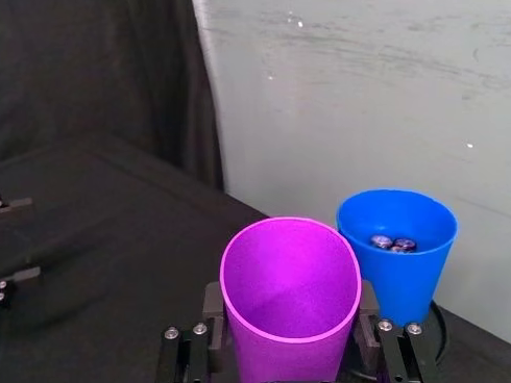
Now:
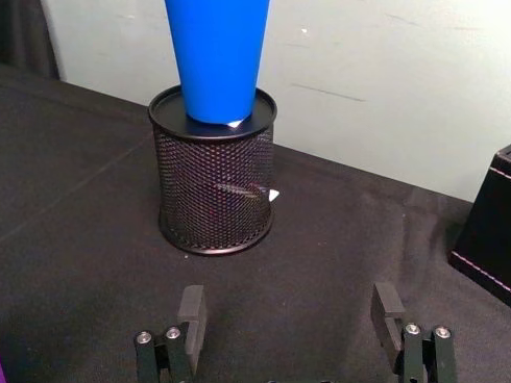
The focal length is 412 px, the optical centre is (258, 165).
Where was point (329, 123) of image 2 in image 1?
[494, 243]
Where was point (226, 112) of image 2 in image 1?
hidden
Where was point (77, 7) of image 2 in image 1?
[242, 99]
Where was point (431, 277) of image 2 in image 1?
out of view
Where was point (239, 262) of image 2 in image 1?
out of view
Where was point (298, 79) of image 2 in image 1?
[460, 193]
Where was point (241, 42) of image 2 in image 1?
[412, 291]
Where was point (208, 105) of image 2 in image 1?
hidden
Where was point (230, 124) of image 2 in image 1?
hidden
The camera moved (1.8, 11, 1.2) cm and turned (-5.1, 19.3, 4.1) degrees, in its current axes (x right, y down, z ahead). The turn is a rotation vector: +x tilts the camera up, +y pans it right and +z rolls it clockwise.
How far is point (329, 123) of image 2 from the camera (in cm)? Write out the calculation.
In image 1: (494, 243)
Lens distortion: small
Without the rotation = (494, 243) rotated by (5.1, -19.3, -4.1) degrees = (336, 188)
Parallax in y = 188 - 123 = 65 px
Pixels from centre = 188 - 165 = 23 px
Depth = (focal length · move down - pixels from centre · move ahead) / parallax = (412 · 11 - 23 · 1.2) / 65 = (4532 - 27.6) / 65 = 4504.4 / 65 = 69.3 cm
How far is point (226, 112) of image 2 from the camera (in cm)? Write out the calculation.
In image 1: hidden, so can't triangulate
Depth ≈ 24.9 cm
